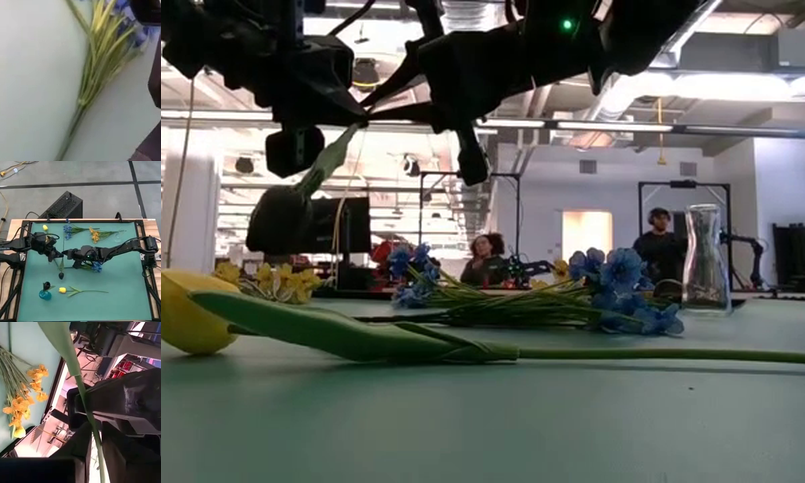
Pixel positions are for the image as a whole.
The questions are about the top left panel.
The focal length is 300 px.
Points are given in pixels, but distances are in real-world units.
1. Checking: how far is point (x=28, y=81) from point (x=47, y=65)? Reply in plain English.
Somewhere around 1.0in.
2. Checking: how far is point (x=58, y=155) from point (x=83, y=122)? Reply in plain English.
Somewhere around 1.5in.
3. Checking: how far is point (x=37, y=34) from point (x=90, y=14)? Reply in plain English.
Somewhere around 2.8in.
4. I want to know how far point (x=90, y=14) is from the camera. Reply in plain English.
It's roughly 13.2in from the lens.
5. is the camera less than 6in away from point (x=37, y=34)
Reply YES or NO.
NO
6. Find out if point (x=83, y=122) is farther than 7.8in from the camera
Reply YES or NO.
YES
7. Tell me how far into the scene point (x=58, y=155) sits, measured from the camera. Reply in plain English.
Approximately 10.4in.
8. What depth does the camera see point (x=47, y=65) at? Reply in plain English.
About 11.4in.
